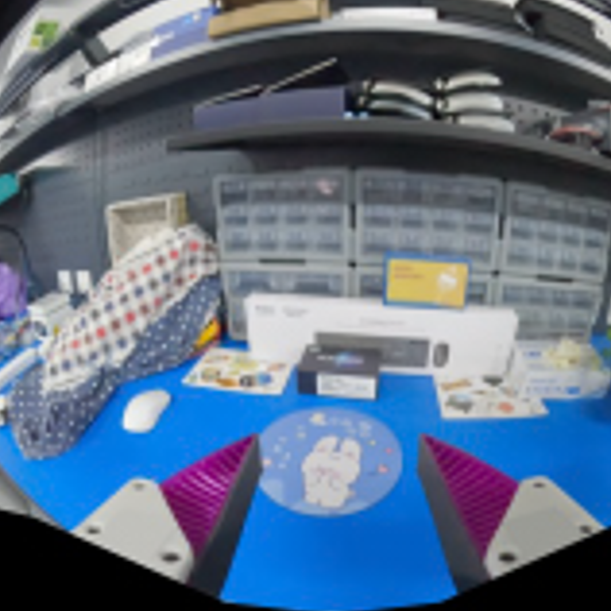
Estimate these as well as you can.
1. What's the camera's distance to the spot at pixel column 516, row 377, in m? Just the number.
0.540
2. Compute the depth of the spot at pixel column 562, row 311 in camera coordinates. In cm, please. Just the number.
57.1
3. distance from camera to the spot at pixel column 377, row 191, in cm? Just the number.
58.8
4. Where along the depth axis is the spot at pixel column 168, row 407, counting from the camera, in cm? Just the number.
55.8
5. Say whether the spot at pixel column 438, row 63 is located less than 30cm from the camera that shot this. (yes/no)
no
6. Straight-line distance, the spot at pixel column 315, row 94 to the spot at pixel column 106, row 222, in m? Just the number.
0.839
